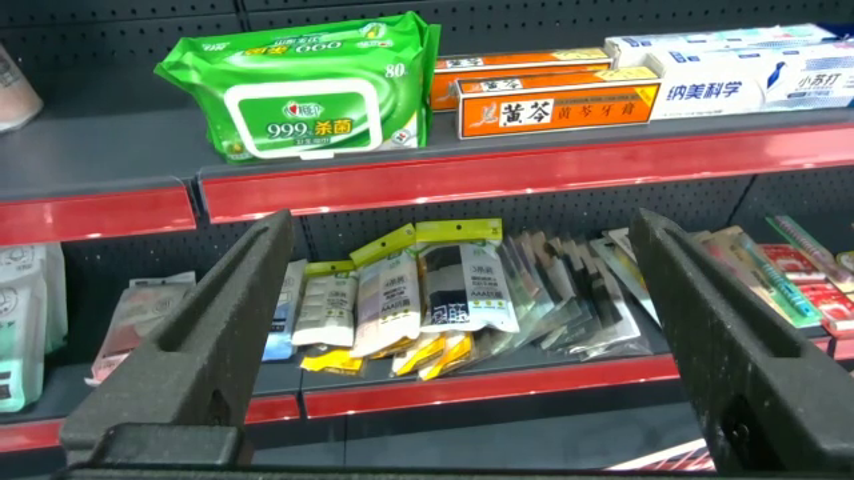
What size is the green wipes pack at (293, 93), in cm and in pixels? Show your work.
True size ≈ 18.5 cm
Opposite edges: (199, 105), (431, 77)
Size in the image = √((431 - 199)² + (105 - 77)²) = 234 px
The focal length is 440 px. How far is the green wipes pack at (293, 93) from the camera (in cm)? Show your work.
Depth = focal length · true size / size in the image = 440 · 18.5 / 234 = 34.8 cm
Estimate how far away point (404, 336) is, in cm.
67.5
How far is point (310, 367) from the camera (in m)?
0.717
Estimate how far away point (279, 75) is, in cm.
33.1
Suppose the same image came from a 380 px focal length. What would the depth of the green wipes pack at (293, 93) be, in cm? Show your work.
Depth = focal length · true size / size in the image = 380 · 18.5 / 234 = 30.0 cm
